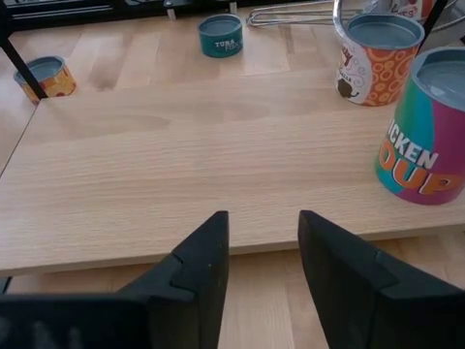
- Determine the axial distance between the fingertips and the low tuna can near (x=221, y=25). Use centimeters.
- 40.5cm
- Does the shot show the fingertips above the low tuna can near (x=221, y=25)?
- No
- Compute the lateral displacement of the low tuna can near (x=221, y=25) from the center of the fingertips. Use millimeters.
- Left: 37mm
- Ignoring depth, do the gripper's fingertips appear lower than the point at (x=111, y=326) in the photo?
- No
